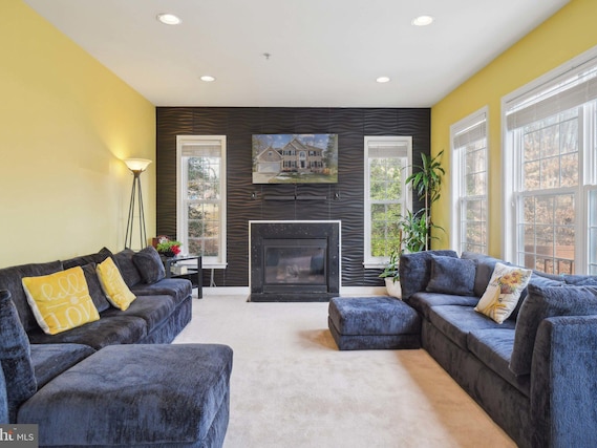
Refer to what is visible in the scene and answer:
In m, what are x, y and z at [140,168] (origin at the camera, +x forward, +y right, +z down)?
(4.52, -1.90, -0.67)

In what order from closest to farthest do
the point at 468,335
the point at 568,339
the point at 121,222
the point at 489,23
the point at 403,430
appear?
the point at 568,339 → the point at 403,430 → the point at 468,335 → the point at 489,23 → the point at 121,222

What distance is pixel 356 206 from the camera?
5713 millimetres

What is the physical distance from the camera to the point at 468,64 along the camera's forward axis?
4.04 metres

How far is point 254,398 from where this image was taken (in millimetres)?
2492

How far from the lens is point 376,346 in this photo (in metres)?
3.39

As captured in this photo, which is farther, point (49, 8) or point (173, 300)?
point (173, 300)

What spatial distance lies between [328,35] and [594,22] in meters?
1.97

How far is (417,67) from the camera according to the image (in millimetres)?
4127

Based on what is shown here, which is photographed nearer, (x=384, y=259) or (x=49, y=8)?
(x=49, y=8)

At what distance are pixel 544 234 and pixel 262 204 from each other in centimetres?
361

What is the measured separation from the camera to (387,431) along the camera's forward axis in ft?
6.87

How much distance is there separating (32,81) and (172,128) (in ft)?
8.97

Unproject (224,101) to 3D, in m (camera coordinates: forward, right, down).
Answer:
(5.36, -1.06, -1.75)

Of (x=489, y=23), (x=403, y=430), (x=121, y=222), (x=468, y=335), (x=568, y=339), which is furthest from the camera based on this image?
(x=121, y=222)

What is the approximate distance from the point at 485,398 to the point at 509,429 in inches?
10.4

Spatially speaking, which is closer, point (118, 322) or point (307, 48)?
point (118, 322)

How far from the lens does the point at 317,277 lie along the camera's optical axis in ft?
18.5

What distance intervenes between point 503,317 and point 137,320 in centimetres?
274

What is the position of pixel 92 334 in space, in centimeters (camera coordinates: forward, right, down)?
(245, -133, 71)

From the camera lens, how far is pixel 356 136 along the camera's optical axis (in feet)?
18.7

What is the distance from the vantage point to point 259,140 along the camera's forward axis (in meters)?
5.55

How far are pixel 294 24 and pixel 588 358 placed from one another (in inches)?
120
